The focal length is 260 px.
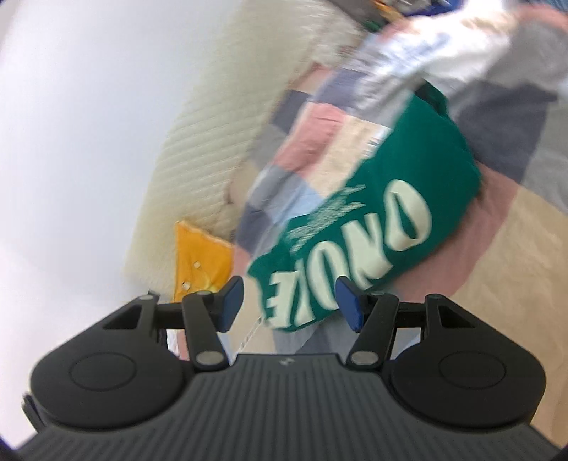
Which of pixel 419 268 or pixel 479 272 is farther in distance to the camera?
pixel 419 268

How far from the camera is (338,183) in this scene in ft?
2.19

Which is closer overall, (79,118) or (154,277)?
(79,118)

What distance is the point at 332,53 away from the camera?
0.96 metres

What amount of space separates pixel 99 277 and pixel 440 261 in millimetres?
1889

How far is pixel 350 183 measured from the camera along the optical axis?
43.0 centimetres

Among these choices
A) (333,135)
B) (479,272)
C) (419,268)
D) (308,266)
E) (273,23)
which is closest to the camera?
(479,272)

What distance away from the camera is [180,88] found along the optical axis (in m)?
1.01

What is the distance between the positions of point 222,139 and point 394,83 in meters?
0.76

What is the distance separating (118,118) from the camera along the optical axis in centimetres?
100.9

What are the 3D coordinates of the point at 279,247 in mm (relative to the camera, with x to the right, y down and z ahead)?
(-21, 54, 531)

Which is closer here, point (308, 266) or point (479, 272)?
point (479, 272)

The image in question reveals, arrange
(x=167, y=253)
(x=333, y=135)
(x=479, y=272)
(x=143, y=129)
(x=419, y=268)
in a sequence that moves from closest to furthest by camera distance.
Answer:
(x=479, y=272)
(x=419, y=268)
(x=333, y=135)
(x=143, y=129)
(x=167, y=253)

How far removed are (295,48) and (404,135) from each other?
2.851ft

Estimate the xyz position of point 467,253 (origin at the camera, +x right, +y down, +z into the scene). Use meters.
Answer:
(0.238, 0.045, 0.294)

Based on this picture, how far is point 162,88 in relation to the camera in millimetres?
992

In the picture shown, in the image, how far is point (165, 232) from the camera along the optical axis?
4.075ft

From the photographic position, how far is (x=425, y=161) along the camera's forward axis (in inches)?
11.36

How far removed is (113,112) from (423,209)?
1.33 metres

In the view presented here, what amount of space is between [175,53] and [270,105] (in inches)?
20.37

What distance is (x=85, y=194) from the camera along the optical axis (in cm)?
114.4

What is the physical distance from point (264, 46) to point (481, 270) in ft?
3.55

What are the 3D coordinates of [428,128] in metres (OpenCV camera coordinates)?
(0.176, -0.117, 0.287)
